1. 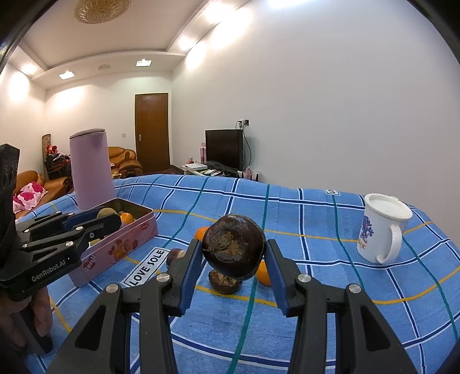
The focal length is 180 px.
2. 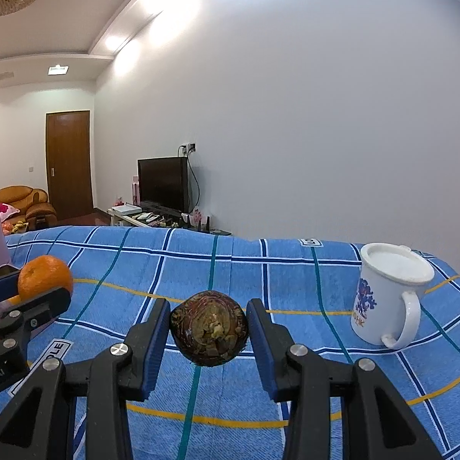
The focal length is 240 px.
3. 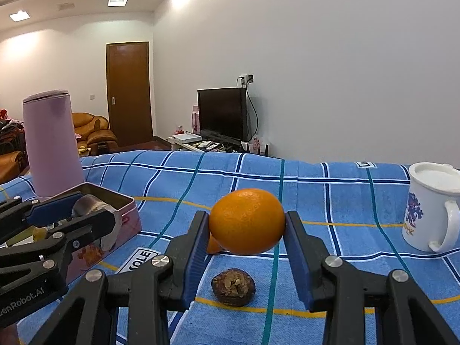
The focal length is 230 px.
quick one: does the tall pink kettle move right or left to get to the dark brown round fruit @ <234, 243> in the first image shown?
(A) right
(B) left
(A) right
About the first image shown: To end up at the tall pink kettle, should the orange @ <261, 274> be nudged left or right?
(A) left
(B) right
(A) left
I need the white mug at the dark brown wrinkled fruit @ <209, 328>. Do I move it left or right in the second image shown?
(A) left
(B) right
(A) left
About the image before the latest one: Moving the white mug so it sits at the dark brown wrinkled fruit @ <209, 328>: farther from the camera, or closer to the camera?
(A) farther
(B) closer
(B) closer
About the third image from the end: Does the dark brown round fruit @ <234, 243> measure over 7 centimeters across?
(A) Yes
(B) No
(B) No
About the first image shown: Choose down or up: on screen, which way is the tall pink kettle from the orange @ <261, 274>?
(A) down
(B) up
(B) up
